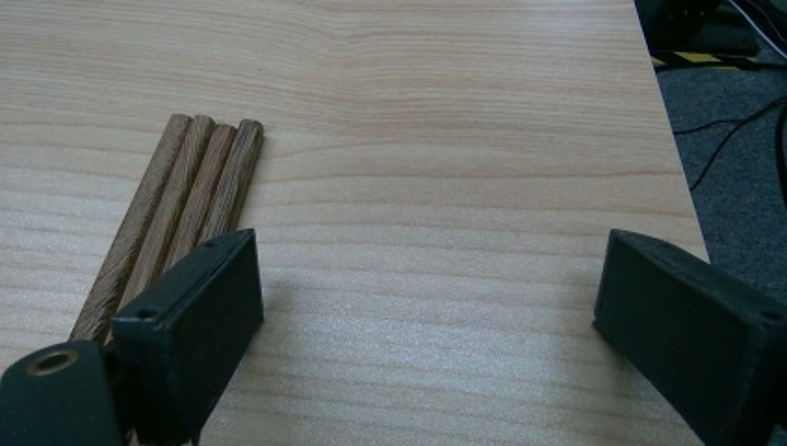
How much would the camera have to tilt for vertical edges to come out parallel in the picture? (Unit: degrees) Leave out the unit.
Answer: 62
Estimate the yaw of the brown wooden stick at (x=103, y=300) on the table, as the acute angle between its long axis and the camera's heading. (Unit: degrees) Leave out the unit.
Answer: 7
